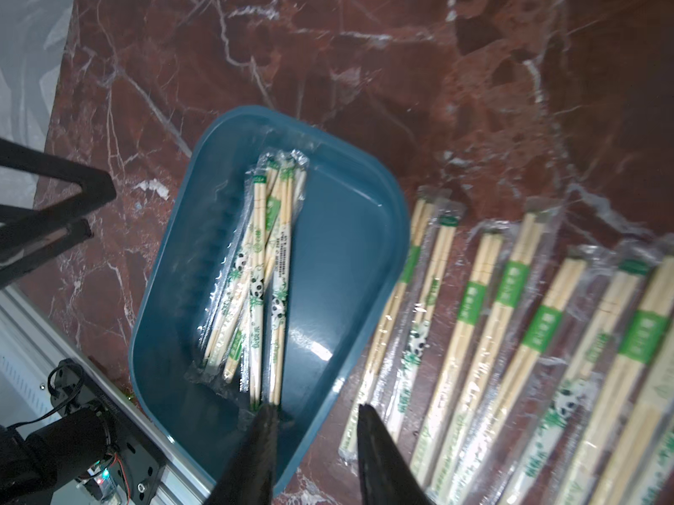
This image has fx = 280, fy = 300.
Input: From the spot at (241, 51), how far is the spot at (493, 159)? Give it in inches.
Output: Approx. 9.1 inches.
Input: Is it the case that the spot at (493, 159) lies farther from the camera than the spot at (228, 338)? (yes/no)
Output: No.
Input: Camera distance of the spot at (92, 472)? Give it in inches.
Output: Approx. 11.9 inches.
